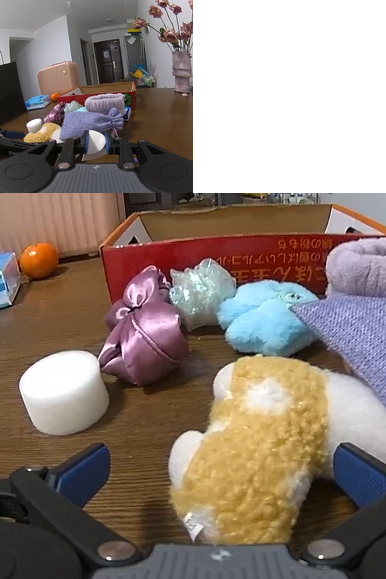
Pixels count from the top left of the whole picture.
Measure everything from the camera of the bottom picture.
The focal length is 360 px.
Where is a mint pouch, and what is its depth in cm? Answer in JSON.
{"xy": [201, 296], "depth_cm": 29.5}
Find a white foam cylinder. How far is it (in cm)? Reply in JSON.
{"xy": [63, 392], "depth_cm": 20.4}
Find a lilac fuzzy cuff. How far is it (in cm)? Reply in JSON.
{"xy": [383, 268], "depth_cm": 21.7}
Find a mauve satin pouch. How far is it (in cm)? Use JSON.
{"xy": [141, 336], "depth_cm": 23.4}
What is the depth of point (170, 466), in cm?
13.6
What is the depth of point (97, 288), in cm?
43.6
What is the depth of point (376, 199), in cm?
129.3
